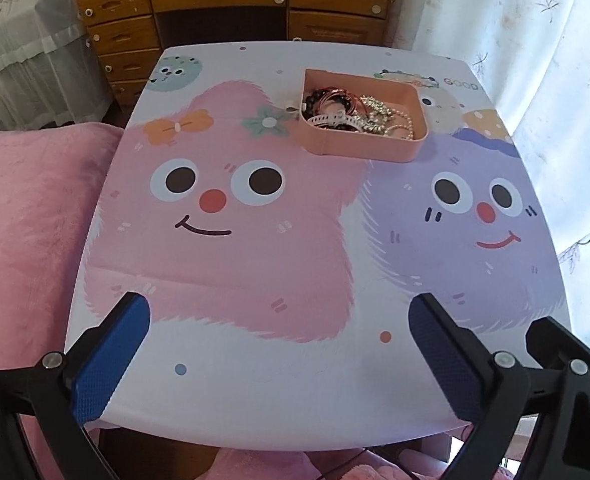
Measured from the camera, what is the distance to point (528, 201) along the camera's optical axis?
0.388m

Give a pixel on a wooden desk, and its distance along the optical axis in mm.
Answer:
(238, 0), 787 mm

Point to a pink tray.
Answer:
[369, 148]

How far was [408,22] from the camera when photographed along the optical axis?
26.01 inches

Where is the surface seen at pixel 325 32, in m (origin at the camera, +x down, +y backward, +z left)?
(-0.712, -0.890, -0.115)

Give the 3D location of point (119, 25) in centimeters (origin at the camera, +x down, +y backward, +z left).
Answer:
(-81.0, -83.5, 68.6)

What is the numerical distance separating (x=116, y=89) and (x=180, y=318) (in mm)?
1330

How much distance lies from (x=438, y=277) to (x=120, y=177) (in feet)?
1.449

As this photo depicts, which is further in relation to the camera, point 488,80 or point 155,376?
point 488,80

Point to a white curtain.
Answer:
(589, 86)

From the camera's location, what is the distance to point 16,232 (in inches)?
18.44

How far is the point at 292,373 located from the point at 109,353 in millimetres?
248

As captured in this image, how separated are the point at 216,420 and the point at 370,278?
0.741ft

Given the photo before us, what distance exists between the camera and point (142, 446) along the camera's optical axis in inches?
29.91

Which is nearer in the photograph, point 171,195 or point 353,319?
point 353,319

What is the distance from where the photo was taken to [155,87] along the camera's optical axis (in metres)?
0.464

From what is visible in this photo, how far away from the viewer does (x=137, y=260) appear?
13.22 inches

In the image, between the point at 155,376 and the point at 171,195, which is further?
the point at 171,195

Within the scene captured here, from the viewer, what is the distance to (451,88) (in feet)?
1.607

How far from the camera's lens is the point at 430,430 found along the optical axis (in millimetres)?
267

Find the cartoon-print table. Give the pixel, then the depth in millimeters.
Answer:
[288, 376], 293 millimeters
